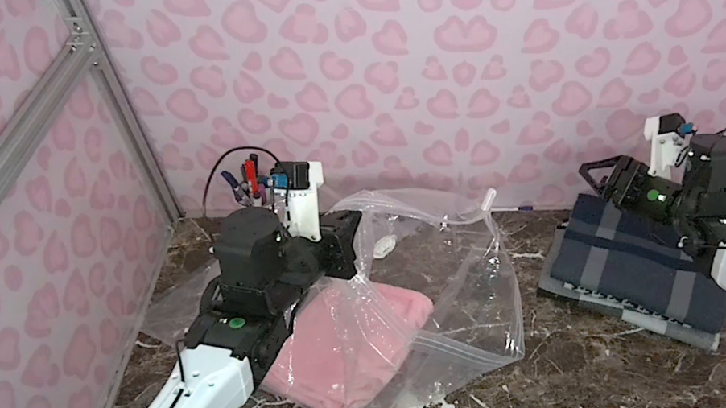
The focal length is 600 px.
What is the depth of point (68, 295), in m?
0.944
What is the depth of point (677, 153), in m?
0.822
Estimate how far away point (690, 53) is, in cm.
101.7
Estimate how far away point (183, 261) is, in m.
1.165
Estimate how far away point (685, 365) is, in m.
1.008
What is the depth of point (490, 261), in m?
0.899
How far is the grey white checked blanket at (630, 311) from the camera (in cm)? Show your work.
Edge pixels: (540, 278), (720, 344)
Real size ≈ 31.5 cm
Size in pixels = √((720 − 540)² + (344 − 278)²) = 192 px
Distance = focal length × real size ÷ size in pixels = 600 × 31.5 ÷ 192 = 98.4 cm
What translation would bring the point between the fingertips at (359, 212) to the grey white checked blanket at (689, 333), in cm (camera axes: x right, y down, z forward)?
53.0, 18.6, 23.4
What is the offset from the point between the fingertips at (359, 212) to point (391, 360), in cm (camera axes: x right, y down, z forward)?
4.5, 18.5, -4.8
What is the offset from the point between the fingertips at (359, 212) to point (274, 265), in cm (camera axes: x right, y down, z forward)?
-6.6, 6.9, -17.2
